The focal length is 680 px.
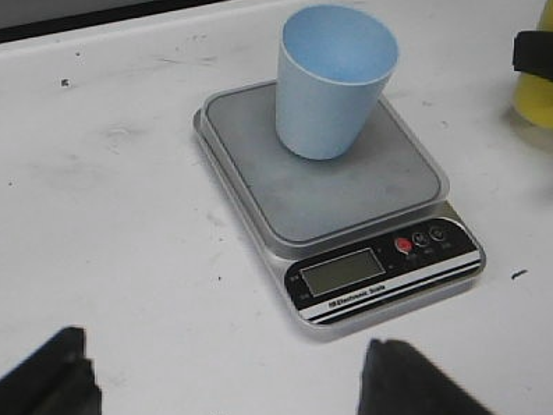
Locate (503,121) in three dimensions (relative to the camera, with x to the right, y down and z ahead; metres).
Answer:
(0.191, -0.072, 0.595)

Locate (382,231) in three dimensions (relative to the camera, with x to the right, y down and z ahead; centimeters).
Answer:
(7.2, 1.7, 47.2)

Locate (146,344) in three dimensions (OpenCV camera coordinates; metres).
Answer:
(-0.080, 0.085, 0.418)

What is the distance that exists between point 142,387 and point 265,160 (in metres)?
0.17

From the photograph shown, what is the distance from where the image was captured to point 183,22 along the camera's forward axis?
0.61 m

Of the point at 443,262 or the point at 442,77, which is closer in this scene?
the point at 443,262

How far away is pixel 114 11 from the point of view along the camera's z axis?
1.965ft

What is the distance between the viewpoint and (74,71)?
0.55 meters

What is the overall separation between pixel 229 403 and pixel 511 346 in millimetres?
192

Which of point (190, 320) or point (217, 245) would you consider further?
point (217, 245)

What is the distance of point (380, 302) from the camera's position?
442 millimetres

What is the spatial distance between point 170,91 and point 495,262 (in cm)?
28.1

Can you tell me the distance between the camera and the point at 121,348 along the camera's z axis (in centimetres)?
41.4

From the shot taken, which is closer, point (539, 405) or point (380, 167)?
point (539, 405)

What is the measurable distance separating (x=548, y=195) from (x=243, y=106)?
249 millimetres

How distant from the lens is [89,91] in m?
0.54

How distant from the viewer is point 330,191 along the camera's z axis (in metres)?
0.47

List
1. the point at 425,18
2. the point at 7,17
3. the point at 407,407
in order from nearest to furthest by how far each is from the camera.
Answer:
the point at 407,407 < the point at 7,17 < the point at 425,18

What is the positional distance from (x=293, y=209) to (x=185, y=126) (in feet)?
0.43

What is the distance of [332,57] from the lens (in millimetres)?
465

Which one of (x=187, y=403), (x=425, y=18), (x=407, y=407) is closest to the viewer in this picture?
(x=407, y=407)

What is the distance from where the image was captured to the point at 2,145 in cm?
49.4

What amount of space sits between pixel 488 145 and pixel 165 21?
0.29 metres
